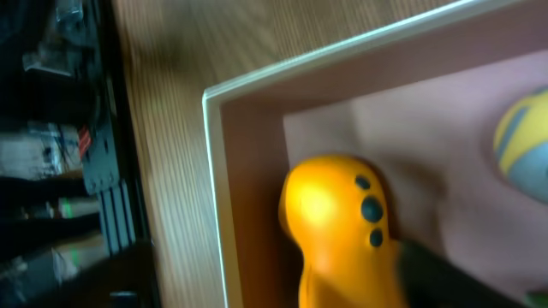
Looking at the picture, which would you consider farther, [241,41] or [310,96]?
[241,41]

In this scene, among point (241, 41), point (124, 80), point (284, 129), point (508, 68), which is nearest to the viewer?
point (508, 68)

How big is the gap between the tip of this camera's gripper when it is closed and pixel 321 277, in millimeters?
59

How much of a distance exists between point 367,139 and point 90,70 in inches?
12.69

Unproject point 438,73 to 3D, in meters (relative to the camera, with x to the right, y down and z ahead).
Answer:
(0.100, -0.048, 0.166)

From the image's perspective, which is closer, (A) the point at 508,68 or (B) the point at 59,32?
(A) the point at 508,68

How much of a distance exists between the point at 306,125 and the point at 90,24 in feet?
0.99

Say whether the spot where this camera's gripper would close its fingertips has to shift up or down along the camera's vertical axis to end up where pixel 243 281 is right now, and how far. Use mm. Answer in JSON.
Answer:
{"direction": "down", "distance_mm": 36}

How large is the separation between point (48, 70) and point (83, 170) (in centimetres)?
12.2

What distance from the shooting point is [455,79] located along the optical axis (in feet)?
0.56

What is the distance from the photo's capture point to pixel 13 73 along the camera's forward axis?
23.3cm

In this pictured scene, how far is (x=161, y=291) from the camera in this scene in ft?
0.99

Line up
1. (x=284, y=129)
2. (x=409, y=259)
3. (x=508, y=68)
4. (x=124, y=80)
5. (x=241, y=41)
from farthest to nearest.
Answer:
(x=124, y=80)
(x=241, y=41)
(x=284, y=129)
(x=508, y=68)
(x=409, y=259)

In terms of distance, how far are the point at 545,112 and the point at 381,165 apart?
0.09m

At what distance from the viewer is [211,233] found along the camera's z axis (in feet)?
0.88

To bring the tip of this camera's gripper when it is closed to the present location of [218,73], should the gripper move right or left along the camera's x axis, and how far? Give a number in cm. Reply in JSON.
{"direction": "left", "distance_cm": 5.1}

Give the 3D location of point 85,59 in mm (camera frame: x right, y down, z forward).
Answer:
(-226, -113, 333)

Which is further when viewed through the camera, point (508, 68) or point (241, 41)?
point (241, 41)

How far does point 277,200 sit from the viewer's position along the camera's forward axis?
0.20m

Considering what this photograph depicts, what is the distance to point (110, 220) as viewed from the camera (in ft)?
1.04

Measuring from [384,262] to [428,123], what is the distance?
9.4 cm

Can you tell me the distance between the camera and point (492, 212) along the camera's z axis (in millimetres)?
160

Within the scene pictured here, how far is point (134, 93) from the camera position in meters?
0.34

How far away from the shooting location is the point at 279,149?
0.21 metres

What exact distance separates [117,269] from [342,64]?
0.11m

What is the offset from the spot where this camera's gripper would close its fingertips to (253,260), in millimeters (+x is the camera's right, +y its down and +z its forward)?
(-10, 29, 70)

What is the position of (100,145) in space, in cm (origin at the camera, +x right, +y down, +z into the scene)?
(-19.8, -0.8, 32.0)
